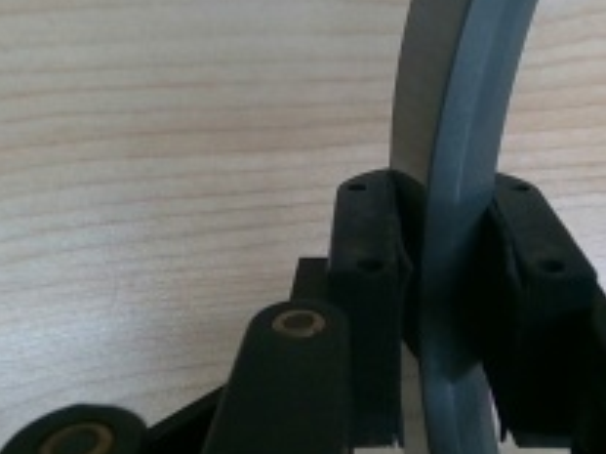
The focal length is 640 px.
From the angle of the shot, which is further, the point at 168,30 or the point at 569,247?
the point at 168,30

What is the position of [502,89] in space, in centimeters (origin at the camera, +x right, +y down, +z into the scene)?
(2.7, -1.9, 8.2)

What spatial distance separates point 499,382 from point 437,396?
0.037 feet

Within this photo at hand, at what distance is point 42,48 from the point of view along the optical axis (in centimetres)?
15.4

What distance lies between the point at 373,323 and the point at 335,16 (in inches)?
4.16

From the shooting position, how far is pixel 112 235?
164 mm

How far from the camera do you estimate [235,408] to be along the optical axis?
0.062 meters

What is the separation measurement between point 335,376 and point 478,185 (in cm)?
3.6

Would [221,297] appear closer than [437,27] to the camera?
No

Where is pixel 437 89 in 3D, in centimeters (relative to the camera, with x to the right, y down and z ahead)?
(1.8, -1.8, 8.2)

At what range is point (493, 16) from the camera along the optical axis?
0.078m

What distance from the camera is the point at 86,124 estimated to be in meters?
0.159

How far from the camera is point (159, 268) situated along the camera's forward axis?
167mm

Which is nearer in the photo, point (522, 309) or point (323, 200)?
point (522, 309)

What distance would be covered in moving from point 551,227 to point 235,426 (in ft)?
0.164

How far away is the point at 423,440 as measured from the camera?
0.309ft

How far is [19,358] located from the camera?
16.6 centimetres

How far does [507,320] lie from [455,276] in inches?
0.48

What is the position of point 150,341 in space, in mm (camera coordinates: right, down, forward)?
(-38, 29, 169)

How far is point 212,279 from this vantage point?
0.554 feet
